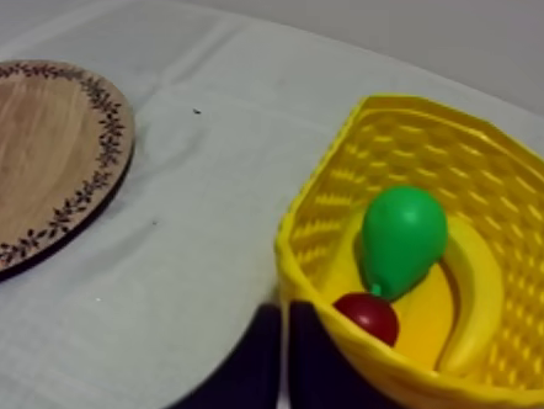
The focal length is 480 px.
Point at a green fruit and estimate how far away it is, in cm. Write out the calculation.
Position in the image: (404, 223)
Edge pixels: (404, 186), (404, 292)
Span in the image = 292 - 186 = 106 px
Real span ≈ 7.3 cm
Depth = focal length * real span / span in the image = 480 * 7.3 / 106 = 33.1 cm
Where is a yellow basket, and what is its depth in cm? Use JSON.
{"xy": [412, 143], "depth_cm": 34.9}
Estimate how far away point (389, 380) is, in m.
0.19
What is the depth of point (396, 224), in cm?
31.2
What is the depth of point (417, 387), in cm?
18.3
